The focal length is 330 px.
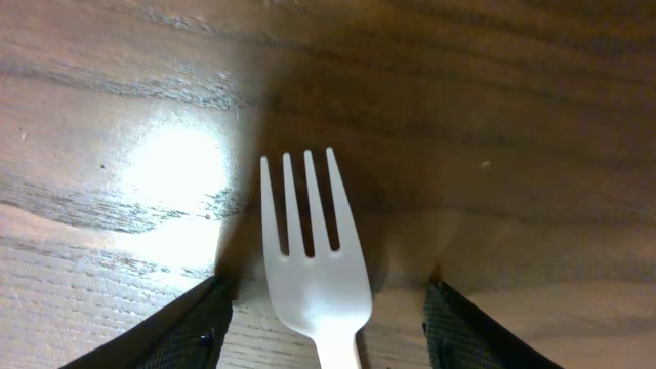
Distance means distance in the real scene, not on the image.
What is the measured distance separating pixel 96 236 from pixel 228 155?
1.85 inches

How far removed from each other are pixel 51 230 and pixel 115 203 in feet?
0.073

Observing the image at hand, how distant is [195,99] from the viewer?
2.96 inches

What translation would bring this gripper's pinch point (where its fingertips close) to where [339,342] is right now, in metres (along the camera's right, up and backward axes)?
(0.004, -0.012, -0.002)

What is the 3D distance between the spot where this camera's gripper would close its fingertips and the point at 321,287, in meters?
0.015

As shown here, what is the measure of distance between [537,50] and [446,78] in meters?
0.019

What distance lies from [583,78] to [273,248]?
8.0 centimetres

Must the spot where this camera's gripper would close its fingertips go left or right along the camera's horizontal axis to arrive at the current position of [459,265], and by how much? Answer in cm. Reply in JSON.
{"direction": "right", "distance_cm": 3.8}

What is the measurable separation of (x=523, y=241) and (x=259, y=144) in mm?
74

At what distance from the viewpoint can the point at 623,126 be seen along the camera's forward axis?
0.246 feet

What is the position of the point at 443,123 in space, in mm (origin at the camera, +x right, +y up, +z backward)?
(27, 14, -76)

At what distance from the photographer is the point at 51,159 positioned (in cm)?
8.2

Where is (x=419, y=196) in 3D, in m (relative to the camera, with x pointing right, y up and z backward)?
(0.024, -0.003, -0.084)

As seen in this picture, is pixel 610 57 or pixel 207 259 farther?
pixel 207 259

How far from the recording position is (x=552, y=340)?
0.104 m

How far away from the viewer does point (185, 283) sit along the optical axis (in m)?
0.098

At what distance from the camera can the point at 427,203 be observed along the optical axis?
0.085 m

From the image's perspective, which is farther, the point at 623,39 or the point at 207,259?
the point at 207,259

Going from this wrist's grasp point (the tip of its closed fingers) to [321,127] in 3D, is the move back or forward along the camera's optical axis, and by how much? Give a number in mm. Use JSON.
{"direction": "back", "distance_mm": 18}

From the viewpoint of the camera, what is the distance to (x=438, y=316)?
8.4cm

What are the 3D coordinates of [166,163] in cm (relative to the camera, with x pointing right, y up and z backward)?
(-3.9, 0.5, -8.2)

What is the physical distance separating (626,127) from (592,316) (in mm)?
59

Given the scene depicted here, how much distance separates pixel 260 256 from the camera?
0.093 m

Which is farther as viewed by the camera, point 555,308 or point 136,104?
point 555,308

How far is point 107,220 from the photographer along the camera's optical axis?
90 millimetres
